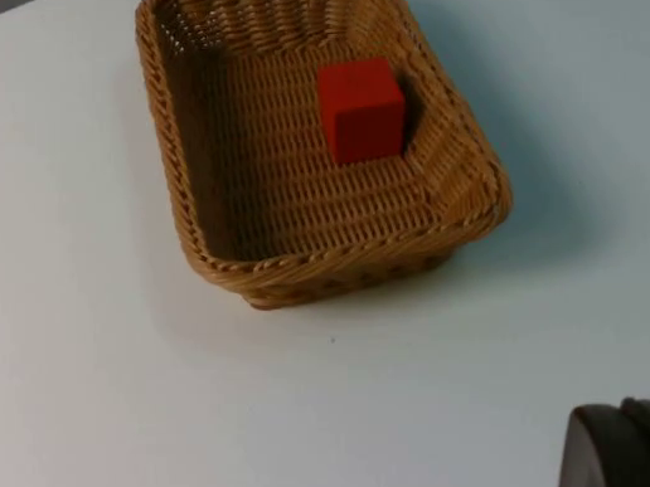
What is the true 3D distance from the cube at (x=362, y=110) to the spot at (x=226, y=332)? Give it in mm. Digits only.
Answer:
176
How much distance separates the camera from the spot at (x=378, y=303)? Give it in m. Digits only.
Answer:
0.493
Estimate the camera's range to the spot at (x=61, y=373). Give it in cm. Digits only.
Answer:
47.0
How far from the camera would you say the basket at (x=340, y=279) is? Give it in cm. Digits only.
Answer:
48.4
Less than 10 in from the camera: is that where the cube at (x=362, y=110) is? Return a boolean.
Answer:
false
